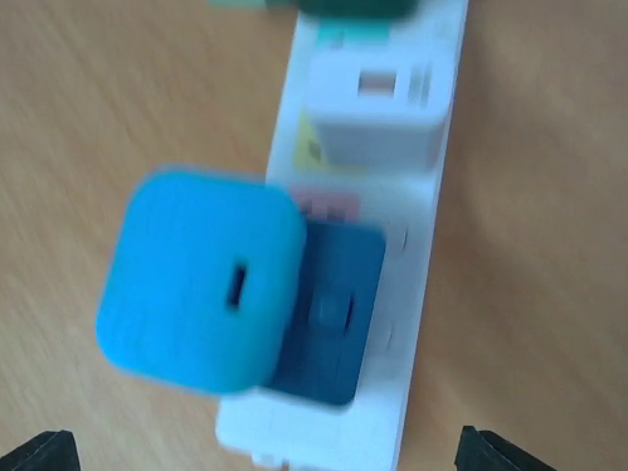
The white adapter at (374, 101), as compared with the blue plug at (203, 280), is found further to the right in the image.
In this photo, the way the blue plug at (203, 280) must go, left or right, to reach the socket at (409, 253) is right.
